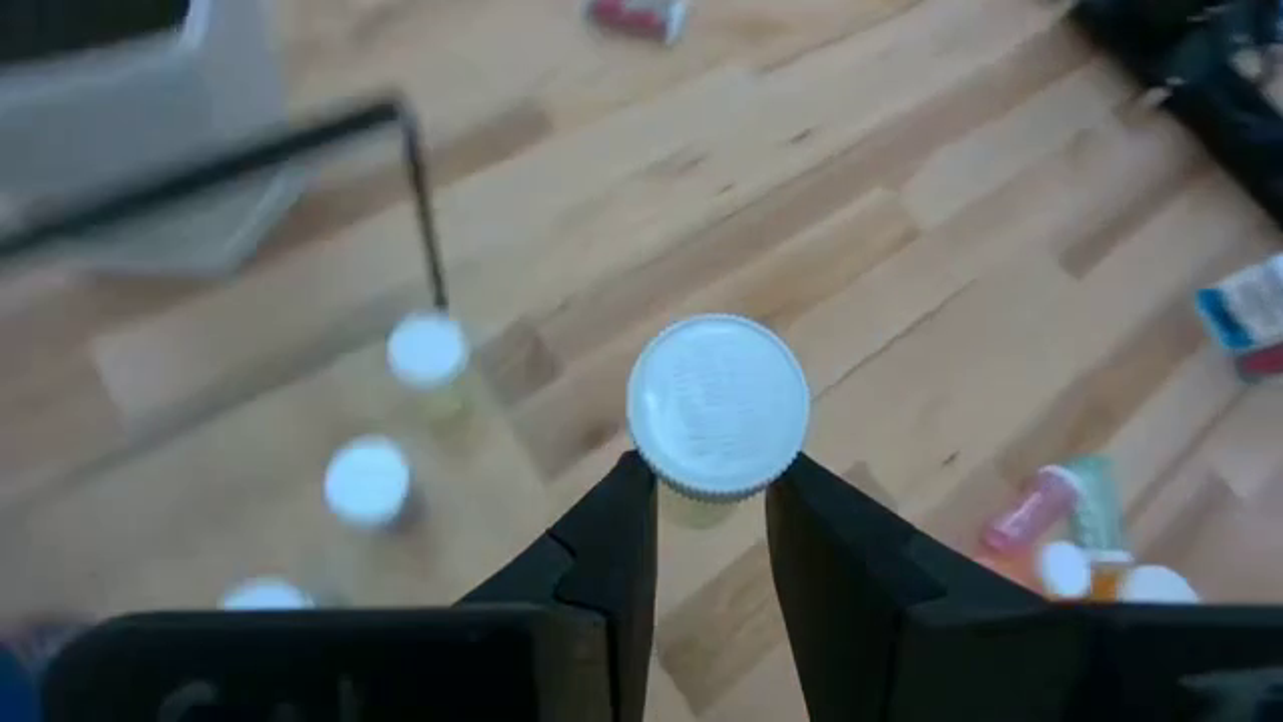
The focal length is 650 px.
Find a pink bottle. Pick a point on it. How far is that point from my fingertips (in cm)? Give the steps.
Where the fingertips would meet: pixel (708, 480), depth ~ 11.0 cm
Pink bottle: pixel (1045, 504), depth ~ 37.6 cm
Forward = object depth - fingertip depth = 37.6 - 11.0 = 26.6 cm
Right of the fingertips ~ 22.2 cm
Down from the fingertips ~ 6.1 cm
Straight-line distance = sqrt(forward**2 + right**2 + down**2) = sqrt(26.6**2 + 22.2**2 + 6.1**2) = 35.2 cm
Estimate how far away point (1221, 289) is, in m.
0.457
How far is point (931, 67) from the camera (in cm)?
49.7
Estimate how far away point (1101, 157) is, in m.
0.506
